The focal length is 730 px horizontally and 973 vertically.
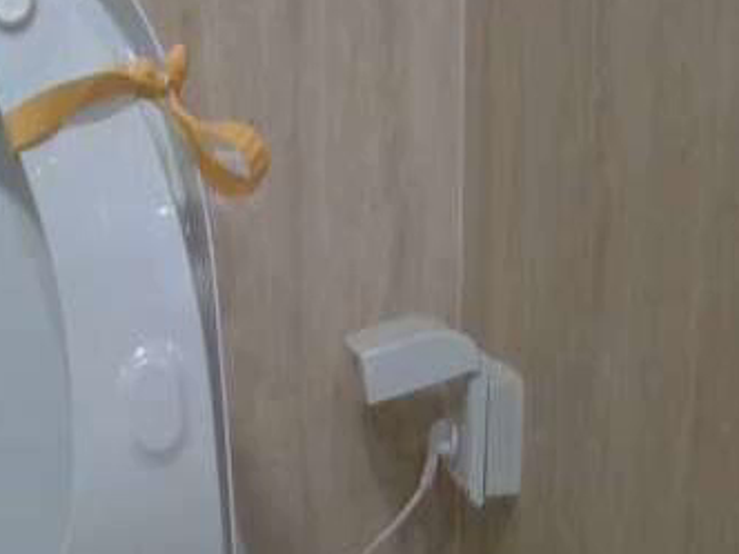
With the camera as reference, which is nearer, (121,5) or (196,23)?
(121,5)

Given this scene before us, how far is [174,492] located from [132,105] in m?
0.16

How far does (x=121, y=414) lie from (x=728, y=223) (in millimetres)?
346

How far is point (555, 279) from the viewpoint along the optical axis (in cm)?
62.0

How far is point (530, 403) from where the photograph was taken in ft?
2.14

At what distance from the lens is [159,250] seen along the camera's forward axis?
1.215ft

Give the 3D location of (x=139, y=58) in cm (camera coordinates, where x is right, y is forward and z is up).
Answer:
(-13.1, 39.8, 9.2)

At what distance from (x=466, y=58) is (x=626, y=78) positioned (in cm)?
20.9

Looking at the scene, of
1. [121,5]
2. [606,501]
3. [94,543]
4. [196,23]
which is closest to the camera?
[94,543]

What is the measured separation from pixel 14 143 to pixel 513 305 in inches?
18.26

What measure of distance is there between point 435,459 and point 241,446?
18.2 centimetres

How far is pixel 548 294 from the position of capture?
2.064 feet

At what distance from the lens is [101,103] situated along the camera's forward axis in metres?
0.38

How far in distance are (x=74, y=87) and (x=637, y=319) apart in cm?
38.0

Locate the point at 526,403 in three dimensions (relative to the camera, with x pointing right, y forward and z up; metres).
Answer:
(0.137, 0.655, -0.086)

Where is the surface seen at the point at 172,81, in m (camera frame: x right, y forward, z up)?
(-0.112, 0.399, 0.082)

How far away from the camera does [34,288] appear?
0.42 m

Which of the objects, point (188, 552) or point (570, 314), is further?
point (570, 314)

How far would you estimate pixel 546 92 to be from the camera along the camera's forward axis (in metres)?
0.64

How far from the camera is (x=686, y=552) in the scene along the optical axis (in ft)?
1.51

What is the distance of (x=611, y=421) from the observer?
541 millimetres

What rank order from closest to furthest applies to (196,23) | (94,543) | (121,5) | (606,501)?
(94,543)
(121,5)
(606,501)
(196,23)

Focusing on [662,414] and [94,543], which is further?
[662,414]
